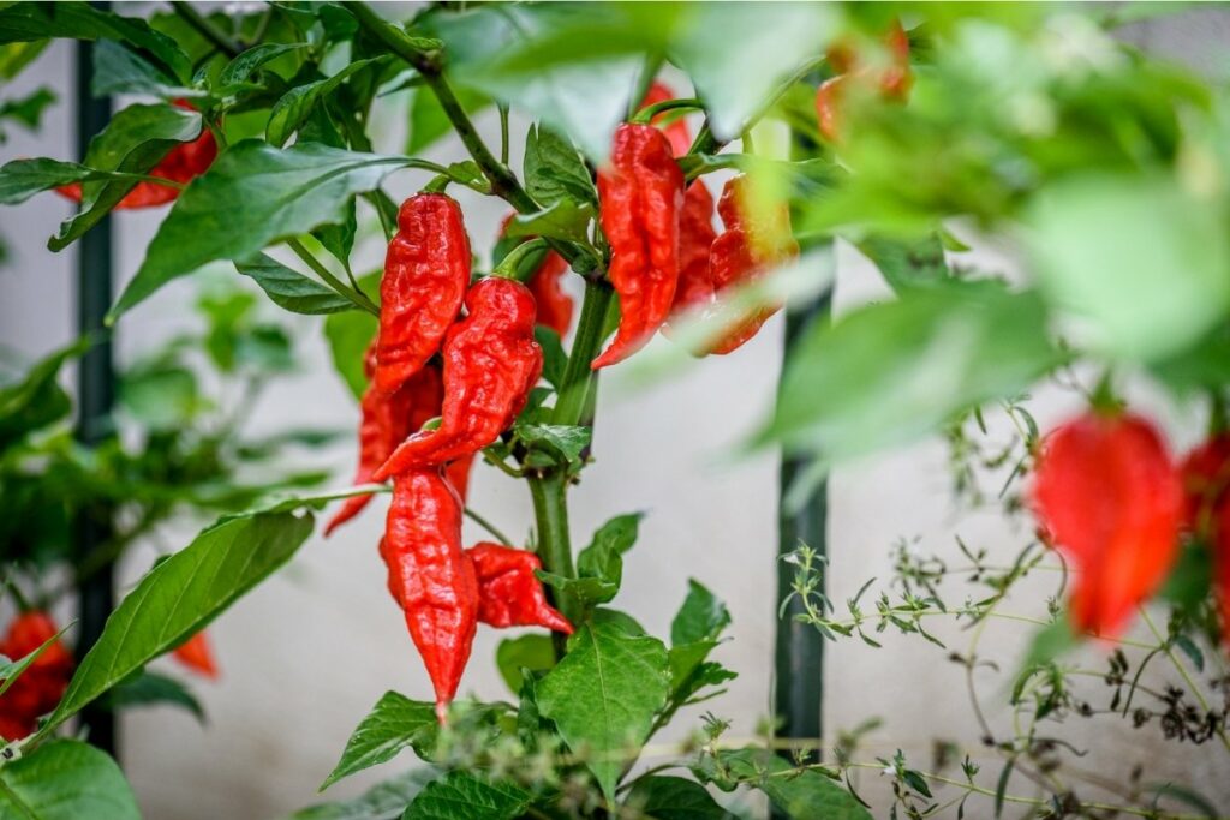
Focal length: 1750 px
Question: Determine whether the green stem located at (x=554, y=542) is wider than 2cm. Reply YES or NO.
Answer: NO

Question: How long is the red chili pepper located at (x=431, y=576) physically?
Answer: around 6.9cm

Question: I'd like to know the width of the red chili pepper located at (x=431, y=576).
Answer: around 2.3cm

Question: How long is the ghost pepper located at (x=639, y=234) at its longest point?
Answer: around 5.8cm

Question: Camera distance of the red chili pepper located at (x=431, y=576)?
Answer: around 48.1cm

